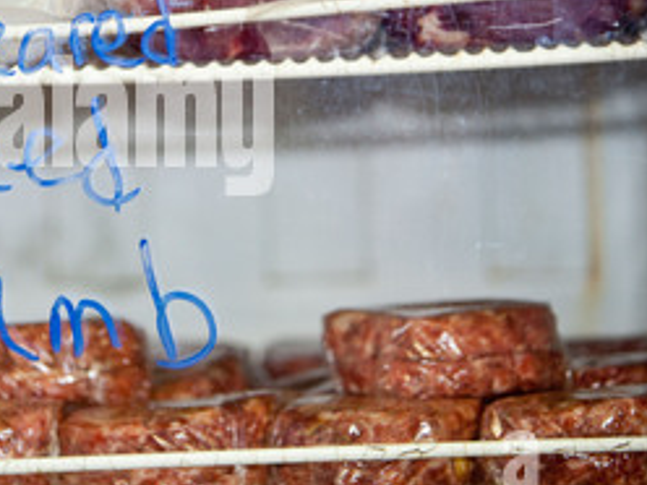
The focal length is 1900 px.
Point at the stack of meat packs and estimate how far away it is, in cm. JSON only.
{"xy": [191, 418], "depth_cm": 87.6}
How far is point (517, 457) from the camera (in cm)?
84.0
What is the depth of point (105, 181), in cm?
87.5
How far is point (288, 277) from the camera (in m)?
0.937
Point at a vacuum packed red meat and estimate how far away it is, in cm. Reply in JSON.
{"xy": [447, 348], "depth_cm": 88.5}
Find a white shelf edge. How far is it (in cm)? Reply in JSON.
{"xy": [181, 74], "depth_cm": 84.2}
